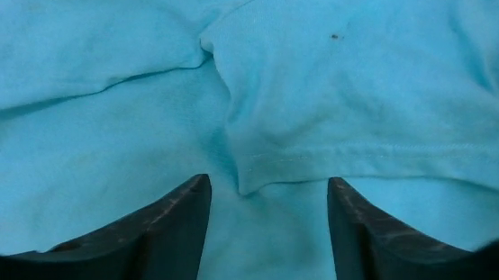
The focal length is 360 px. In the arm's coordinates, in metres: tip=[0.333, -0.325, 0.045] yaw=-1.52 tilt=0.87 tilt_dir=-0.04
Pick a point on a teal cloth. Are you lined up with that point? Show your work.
Teal cloth: pixel (274, 60)
Where the gripper would land if lowered vertically: (264, 177)
Gap right in the picture ≈ 0.005 m
Gap up in the picture ≈ 0.058 m
Picture right, in the arm's axes = (cos(yaw), sin(yaw)) = (cos(-1.52), sin(-1.52)) = (0.051, -0.999)
Picture up, in the arm's axes = (-sin(yaw), cos(yaw)) = (0.999, 0.051)
Move = gap right · picture right + gap up · picture up = 0.005 · (0.051, -0.999) + 0.058 · (0.999, 0.051) = (0.058, -0.002) m
Goal = tip + move = (0.333, -0.325) + (0.058, -0.002) = (0.391, -0.327) m
Distance to move = √(0.058² + (-0.002)²) = 0.058 m
Lined up (within 0.02 m)? 0.058 ≥ 0.02, so no
